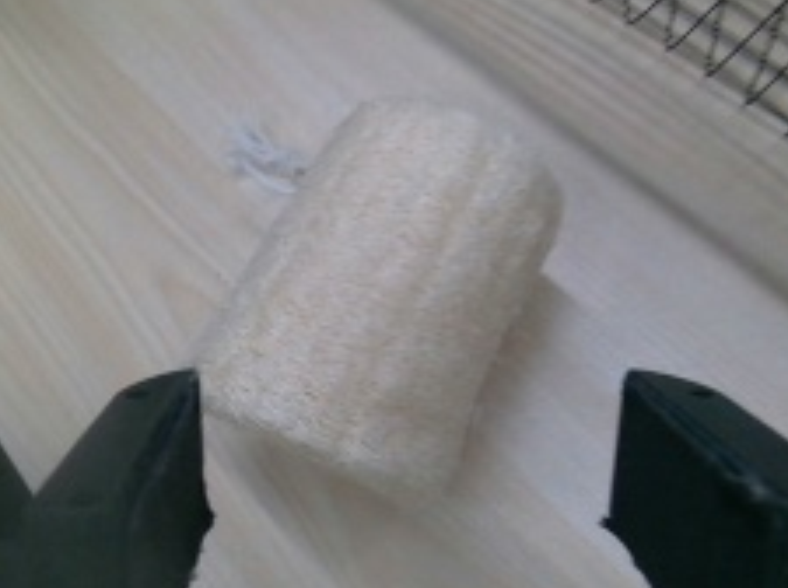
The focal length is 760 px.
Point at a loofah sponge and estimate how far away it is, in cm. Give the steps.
Pixel: (351, 344)
Edges: (274, 231), (499, 338)
Apparent size = √((499 - 274)² + (338 - 231)²) = 249 px
True size ≈ 5.2 cm
Depth = focal length · true size / apparent size = 760 · 5.2 / 249 = 15.9 cm
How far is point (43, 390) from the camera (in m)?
0.23
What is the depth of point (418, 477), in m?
0.15
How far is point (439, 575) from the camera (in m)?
0.19
